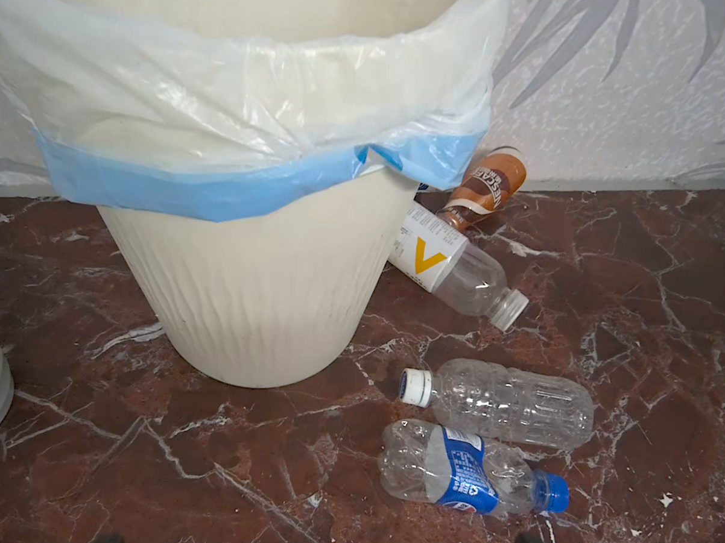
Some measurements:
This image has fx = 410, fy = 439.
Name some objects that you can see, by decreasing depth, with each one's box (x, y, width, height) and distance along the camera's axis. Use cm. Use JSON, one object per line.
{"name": "clear plastic bottle", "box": [390, 202, 138, 129], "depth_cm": 41.8}
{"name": "clear plastic bottle", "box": [400, 359, 194, 90], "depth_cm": 35.2}
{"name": "clear plastic bottle", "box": [379, 419, 190, 100], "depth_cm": 32.3}

